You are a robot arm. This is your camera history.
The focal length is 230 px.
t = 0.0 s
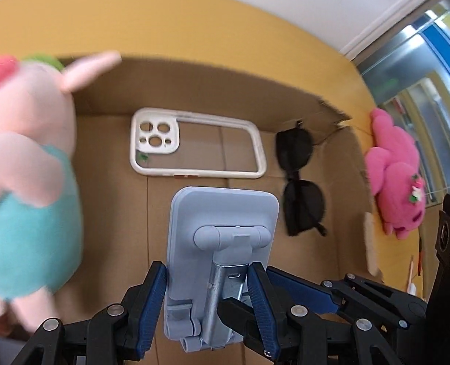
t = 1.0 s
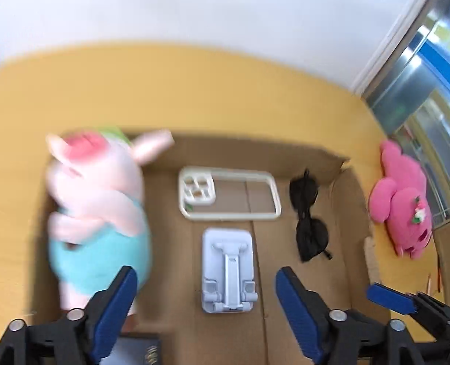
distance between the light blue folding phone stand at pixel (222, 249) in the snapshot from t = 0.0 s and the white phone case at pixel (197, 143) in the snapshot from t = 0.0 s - 15.4cm
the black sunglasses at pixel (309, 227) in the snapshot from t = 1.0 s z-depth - 30.7cm
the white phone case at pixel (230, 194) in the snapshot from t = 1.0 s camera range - 32.8cm
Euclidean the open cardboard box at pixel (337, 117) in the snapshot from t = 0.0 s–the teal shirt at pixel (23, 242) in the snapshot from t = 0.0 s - 35.6cm
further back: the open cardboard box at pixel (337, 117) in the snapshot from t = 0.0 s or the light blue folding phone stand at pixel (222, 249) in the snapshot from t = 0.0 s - the open cardboard box
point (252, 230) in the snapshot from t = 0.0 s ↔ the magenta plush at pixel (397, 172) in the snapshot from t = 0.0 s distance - 40.2cm
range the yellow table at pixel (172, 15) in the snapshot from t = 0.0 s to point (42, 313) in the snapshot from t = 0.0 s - 47.5cm
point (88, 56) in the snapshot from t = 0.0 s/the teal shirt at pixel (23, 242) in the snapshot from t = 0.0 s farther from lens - point (88, 56) in the snapshot from t = 0.0 s
